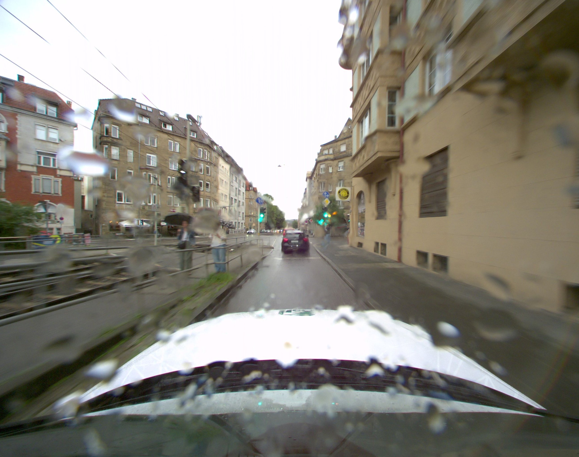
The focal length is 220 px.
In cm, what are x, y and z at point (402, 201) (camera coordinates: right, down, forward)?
(434, -101, 862)

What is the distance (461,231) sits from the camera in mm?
5568

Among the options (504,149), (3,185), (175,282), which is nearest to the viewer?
(504,149)

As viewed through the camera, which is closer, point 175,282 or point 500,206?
point 500,206

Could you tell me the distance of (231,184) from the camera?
6155 centimetres

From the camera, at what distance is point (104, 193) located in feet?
109

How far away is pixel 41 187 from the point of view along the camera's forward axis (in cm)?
2875

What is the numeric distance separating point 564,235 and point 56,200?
45445 mm

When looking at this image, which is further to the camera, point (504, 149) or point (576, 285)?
point (504, 149)

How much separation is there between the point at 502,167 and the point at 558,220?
150 centimetres

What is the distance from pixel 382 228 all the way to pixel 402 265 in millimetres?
2906

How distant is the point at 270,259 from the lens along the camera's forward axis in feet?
35.7

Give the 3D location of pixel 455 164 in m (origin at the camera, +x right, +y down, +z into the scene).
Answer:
(4.34, -1.67, 5.80)

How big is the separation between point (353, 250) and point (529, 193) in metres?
9.53

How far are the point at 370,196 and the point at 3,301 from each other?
44.5ft

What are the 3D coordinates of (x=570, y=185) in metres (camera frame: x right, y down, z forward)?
(4.32, -0.63, 3.38)

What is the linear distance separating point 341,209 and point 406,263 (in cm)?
2938

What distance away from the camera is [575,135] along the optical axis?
11.1 feet

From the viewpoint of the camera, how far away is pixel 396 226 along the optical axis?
29.9 ft

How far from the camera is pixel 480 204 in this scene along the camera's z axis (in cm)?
499

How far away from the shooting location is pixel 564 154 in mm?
3445

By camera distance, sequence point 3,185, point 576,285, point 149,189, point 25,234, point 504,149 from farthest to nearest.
point 149,189 > point 3,185 > point 25,234 > point 504,149 > point 576,285

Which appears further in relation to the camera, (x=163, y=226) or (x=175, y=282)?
(x=163, y=226)
